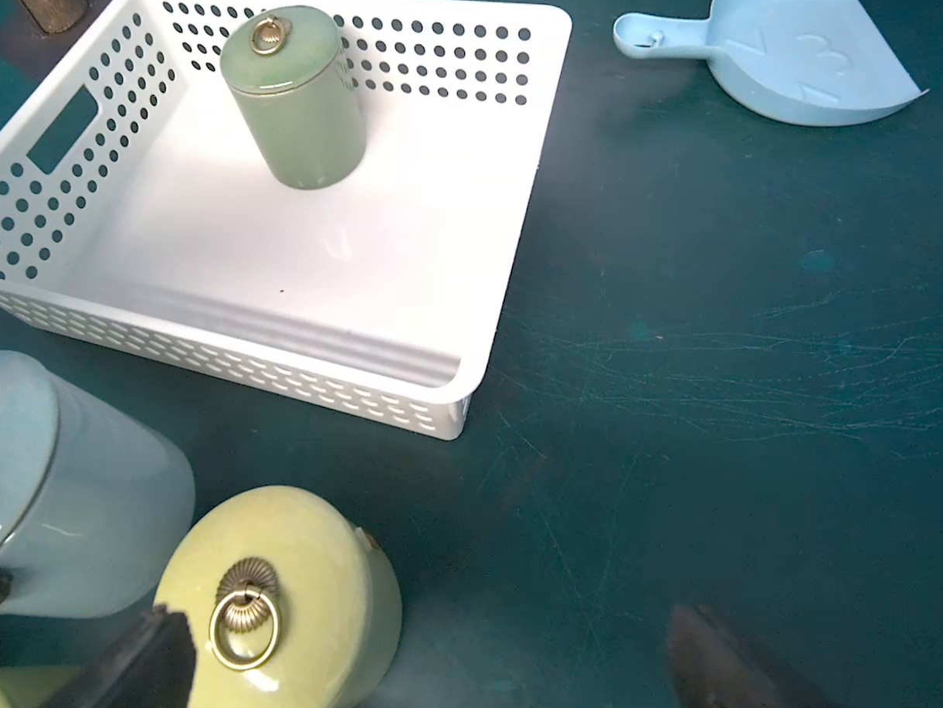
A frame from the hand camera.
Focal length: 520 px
In the actual world, the green canister at (298, 103) is how far from the mat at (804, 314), in millimetres?
Roughly 335 millimetres.
Give me the width of the green canister, please. [millimetres]
Roughly 75 millimetres.
